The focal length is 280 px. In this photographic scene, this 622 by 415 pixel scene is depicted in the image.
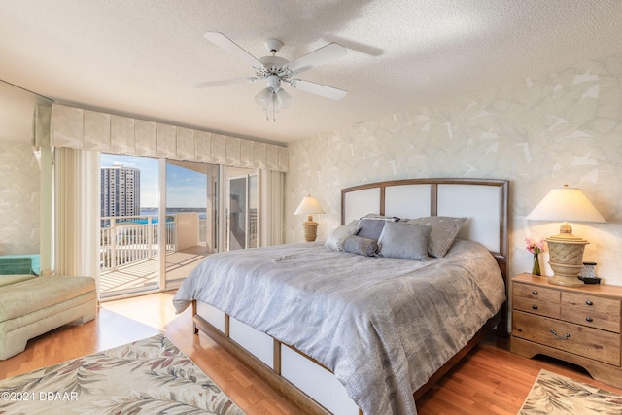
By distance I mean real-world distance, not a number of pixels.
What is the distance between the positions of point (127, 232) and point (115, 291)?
4.77 feet

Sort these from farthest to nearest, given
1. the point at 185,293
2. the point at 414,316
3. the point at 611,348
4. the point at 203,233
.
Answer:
the point at 203,233, the point at 185,293, the point at 611,348, the point at 414,316

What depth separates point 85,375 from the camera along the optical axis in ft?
6.87

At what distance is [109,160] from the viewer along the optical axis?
3.84m

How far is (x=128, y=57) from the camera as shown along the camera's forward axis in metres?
2.34

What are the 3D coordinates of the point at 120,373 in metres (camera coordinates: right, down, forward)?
(-1.43, 1.25, 2.12)

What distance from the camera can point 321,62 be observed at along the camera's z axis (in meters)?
1.91

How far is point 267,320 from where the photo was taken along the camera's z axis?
6.11 ft

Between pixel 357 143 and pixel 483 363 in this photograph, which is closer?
pixel 483 363

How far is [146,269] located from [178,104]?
3201 millimetres

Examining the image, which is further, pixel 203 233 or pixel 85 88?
pixel 203 233

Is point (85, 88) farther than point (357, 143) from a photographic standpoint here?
No

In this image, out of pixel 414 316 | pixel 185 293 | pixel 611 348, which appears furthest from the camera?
pixel 185 293

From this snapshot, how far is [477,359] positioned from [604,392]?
0.76 metres

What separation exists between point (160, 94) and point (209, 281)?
2138 millimetres

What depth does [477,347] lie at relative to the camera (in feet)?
8.52

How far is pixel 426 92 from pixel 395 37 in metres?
1.19

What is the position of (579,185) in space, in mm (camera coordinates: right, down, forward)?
(2330, -194, 2439)

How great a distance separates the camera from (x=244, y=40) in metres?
2.10

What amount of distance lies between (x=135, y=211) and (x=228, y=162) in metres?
1.76

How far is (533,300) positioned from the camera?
2.35 metres

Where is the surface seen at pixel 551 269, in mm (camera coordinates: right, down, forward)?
(2128, 550, 2488)

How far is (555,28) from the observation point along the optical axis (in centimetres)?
192
